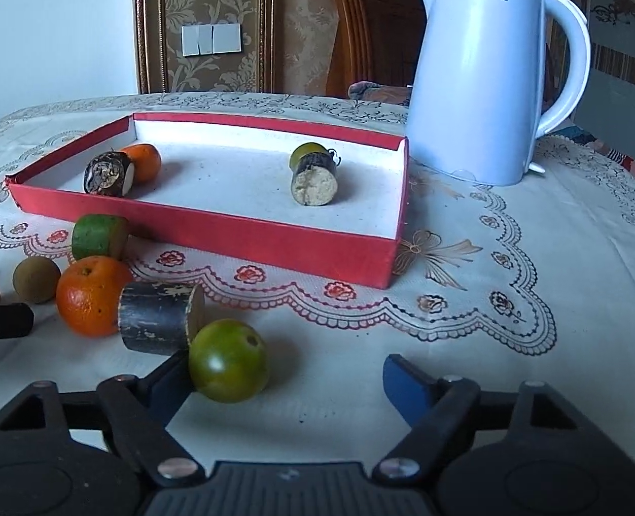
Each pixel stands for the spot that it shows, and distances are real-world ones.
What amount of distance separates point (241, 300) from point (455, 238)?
160 mm

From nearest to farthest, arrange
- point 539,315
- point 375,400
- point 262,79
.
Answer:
point 375,400 < point 539,315 < point 262,79

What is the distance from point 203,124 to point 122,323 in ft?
0.968

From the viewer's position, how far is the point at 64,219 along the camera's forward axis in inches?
9.97

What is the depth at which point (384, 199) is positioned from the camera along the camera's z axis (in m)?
0.302

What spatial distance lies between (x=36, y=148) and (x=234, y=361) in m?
0.498

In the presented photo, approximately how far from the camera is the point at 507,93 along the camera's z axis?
32.2 cm

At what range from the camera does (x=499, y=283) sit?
0.224 metres

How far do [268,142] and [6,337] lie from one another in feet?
0.985

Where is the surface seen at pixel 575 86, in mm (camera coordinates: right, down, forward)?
(291, -190, 317)

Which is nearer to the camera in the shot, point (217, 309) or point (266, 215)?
point (217, 309)

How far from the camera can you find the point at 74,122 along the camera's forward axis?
1.653 feet

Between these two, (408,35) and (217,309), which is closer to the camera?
(217,309)

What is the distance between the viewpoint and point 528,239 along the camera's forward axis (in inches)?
10.82

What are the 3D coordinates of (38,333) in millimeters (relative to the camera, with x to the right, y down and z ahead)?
(-148, 40, 159)

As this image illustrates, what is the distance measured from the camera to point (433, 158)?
380 mm

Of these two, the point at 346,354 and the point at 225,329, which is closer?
the point at 225,329

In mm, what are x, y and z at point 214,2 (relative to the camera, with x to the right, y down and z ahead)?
(-270, -715, 852)

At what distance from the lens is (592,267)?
25.1 centimetres

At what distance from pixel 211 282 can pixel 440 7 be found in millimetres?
350

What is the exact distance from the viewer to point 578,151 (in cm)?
57.0

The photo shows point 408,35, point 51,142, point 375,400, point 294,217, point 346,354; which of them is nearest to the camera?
point 375,400

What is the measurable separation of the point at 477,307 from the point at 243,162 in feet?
0.812
